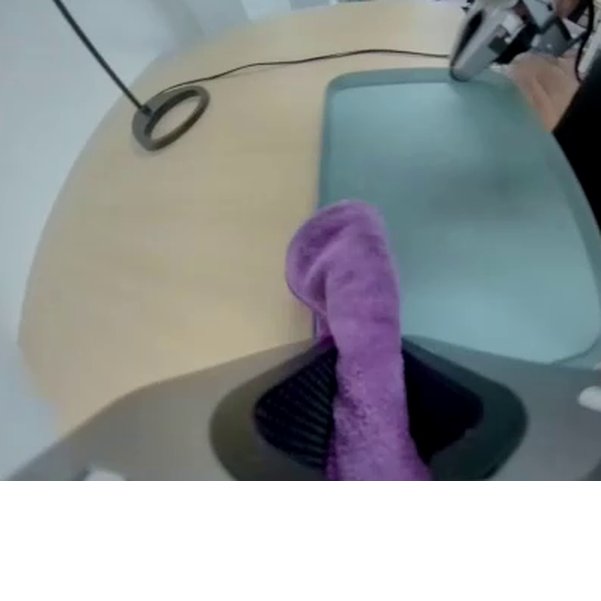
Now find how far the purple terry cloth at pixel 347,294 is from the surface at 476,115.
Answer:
238mm
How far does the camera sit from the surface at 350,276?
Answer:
100mm
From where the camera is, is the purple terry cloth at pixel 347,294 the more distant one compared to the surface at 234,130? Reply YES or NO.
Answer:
NO
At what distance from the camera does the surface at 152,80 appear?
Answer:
490mm
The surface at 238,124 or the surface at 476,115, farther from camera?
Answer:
the surface at 238,124
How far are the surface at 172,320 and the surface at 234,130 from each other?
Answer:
228mm
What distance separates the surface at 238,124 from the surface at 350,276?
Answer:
264mm
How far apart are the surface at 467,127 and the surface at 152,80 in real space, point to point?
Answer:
724mm
